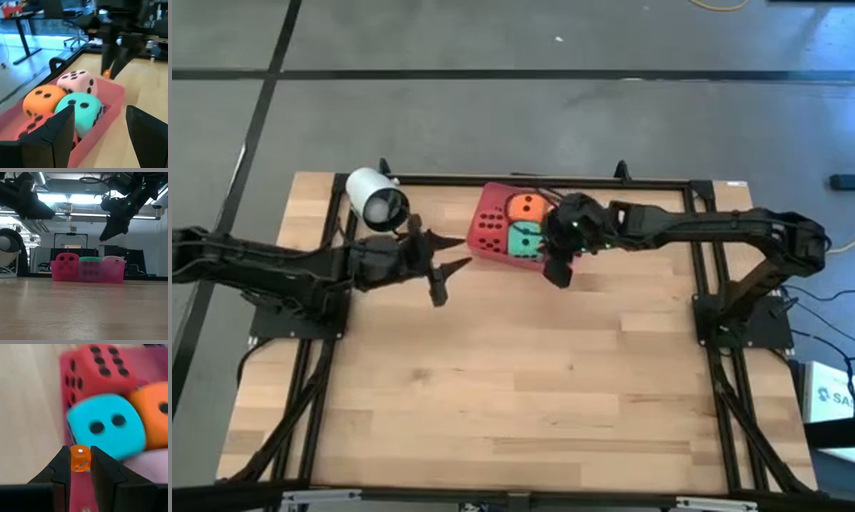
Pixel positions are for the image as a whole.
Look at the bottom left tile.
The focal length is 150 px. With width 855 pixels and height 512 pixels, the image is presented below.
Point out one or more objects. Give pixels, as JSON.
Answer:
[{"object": "tiny see-through orange die", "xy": [80, 459]}]

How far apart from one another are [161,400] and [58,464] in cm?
17.0

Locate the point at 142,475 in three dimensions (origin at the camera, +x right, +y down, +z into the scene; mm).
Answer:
(62, 50, 170)

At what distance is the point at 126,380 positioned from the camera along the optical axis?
20.0 centimetres

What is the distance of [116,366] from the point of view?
0.674ft

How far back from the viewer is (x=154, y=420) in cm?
18.8

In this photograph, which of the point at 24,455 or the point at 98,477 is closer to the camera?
the point at 98,477

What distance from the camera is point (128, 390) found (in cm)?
20.5

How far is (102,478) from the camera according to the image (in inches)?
3.08

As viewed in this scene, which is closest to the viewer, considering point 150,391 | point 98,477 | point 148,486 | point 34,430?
point 148,486

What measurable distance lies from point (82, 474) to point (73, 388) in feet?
0.417

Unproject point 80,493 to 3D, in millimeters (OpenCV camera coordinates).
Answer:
(-5, 95, 221)

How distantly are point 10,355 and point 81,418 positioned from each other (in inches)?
9.61

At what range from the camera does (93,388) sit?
0.628 ft

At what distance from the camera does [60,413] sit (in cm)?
26.9

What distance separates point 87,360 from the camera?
0.636 ft

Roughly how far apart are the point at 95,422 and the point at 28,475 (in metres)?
0.134

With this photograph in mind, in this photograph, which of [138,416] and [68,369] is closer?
[138,416]
